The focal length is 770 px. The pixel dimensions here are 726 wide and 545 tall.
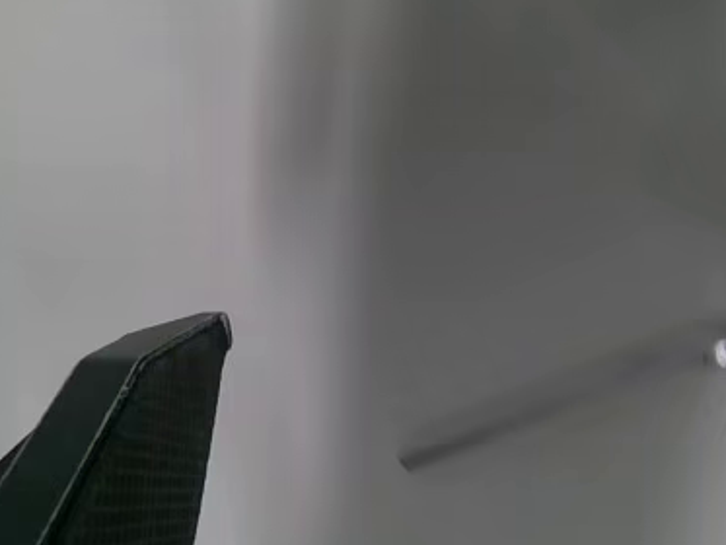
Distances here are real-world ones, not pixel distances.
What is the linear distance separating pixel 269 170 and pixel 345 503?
66 mm

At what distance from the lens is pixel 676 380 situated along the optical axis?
117mm

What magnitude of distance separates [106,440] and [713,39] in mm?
100

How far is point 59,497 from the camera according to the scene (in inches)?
2.41

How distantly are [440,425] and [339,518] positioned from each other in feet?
0.096

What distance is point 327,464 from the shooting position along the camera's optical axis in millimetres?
150

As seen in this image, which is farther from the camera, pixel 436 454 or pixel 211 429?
pixel 436 454

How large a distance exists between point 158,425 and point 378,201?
75 millimetres

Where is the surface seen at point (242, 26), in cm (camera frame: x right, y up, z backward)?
(-2.3, 4.7, -14.9)

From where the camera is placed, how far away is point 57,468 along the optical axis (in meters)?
0.064

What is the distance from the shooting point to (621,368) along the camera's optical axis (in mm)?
121

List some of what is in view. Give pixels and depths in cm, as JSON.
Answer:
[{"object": "key", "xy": [567, 396], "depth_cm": 12.6}]

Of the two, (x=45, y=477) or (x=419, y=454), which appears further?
(x=419, y=454)

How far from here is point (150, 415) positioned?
0.075 meters

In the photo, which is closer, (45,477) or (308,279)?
(45,477)

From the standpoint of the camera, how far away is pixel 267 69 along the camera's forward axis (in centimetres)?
14.8

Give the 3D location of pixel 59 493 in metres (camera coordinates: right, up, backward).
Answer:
(-0.024, -0.018, -0.062)

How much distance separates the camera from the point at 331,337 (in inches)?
5.84
